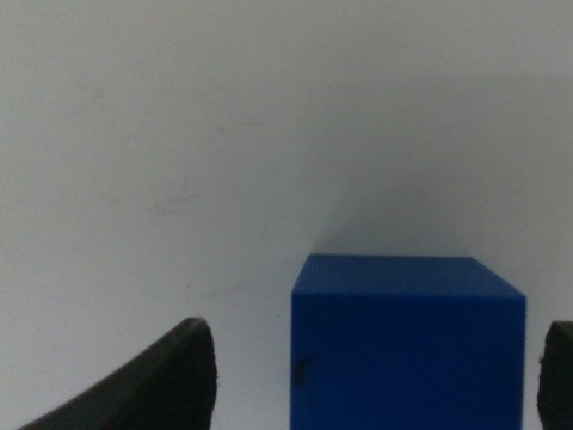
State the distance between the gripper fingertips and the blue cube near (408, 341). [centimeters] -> 0.9 centimeters
